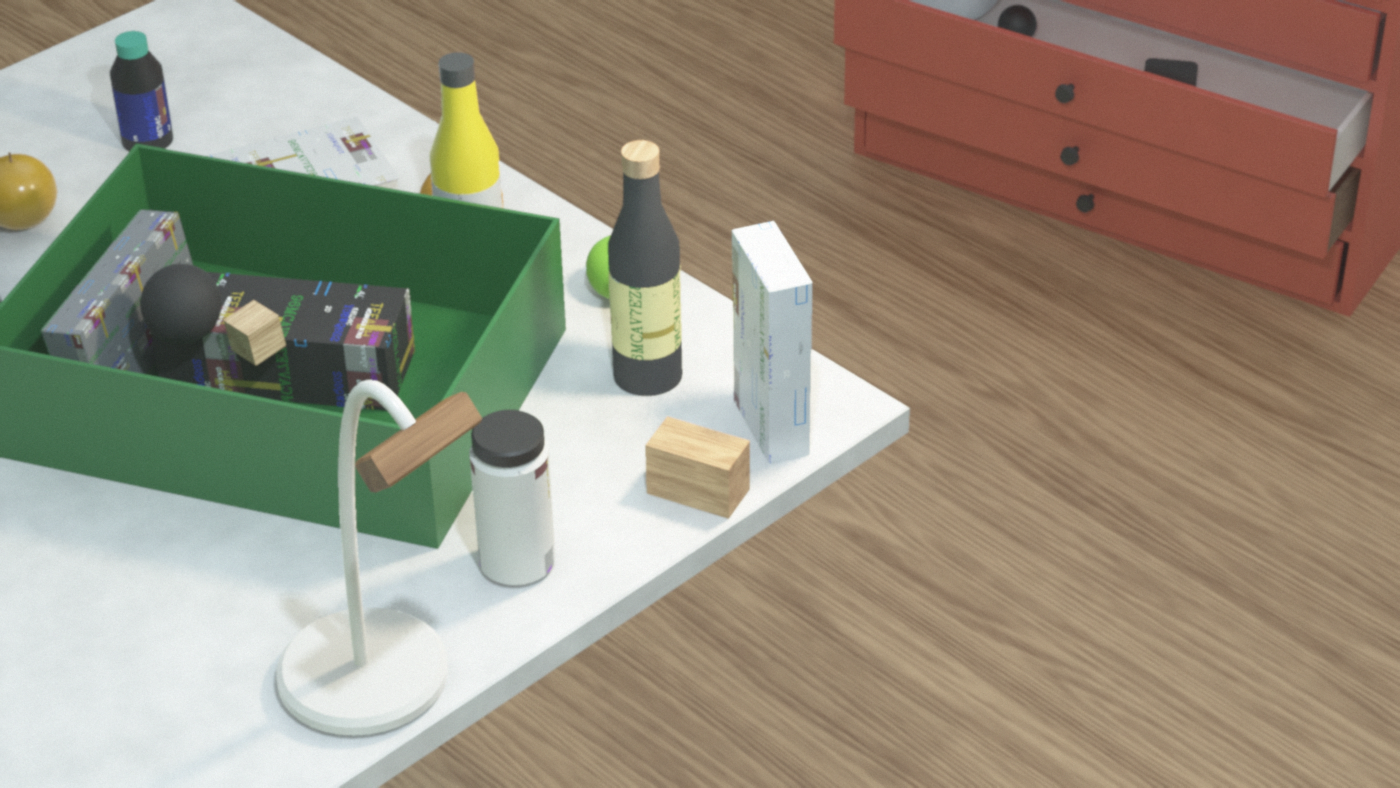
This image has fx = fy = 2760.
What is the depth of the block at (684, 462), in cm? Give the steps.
True span ≈ 8.8 cm
Edge pixels: (645, 451), (749, 482)
Span in pixels = √((749 - 645)² + (482 - 451)²) = 109 px
Distance from the camera = focal length × true span / span in pixels = 2760 × 8.8 / 109 = 222.8 cm
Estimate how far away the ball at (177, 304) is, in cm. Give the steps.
True span ≈ 6.5 cm
Edge pixels: (140, 304), (221, 304)
Span in pixels = 221 - 140 = 81 px
Distance from the camera = focal length × true span / span in pixels = 2760 × 6.5 / 81 = 221.5 cm
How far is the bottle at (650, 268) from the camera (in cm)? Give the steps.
True span ≈ 5.9 cm
Edge pixels: (608, 270), (679, 267)
Span in pixels = √((679 - 608)² + (270 - 267)²) = 71 px
Distance from the camera = focal length × true span / span in pixels = 2760 × 5.9 / 71 = 229.4 cm
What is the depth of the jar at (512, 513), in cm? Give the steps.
True span ≈ 14.2 cm
Edge pixels: (506, 410), (517, 584)
Span in pixels = √((517 - 506)² + (584 - 410)²) = 174 px
Distance from the camera = focal length × true span / span in pixels = 2760 × 14.2 / 174 = 225.2 cm
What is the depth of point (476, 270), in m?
2.410
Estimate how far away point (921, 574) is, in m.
3.520
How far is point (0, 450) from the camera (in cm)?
229.5
